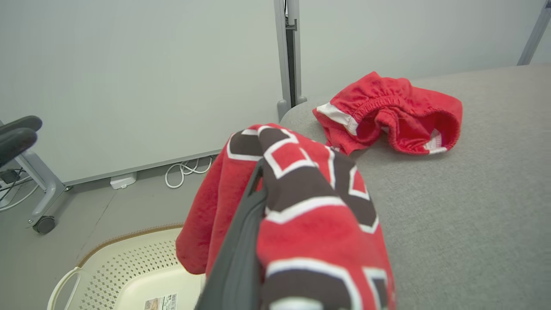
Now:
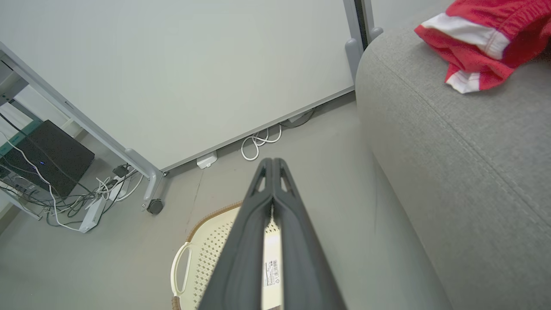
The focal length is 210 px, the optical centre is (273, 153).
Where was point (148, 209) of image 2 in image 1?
[34, 226]
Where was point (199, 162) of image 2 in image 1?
[113, 182]
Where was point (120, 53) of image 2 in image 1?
[55, 52]
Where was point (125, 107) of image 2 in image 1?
[41, 106]
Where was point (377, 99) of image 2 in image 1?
hidden
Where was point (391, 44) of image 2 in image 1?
[301, 115]
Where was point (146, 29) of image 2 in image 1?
[92, 39]
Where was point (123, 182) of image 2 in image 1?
[9, 190]
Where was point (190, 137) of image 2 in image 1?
[109, 153]
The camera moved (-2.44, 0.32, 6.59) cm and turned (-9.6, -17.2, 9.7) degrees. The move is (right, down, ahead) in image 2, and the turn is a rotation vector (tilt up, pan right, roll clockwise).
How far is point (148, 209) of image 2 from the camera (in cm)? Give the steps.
Same point in image 1: (34, 226)
Lens distortion: too large to triangulate
Depth by eye: about 85.9 cm
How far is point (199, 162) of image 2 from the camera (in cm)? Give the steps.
Same point in image 1: (113, 182)
Lens distortion: small
Without the rotation = (113, 182) rotated by (9.6, 17.2, -9.7) degrees = (201, 162)
Disparity in x = 201 - 199 = 2 px, too small to triangulate
Depth by eye: about 95.5 cm
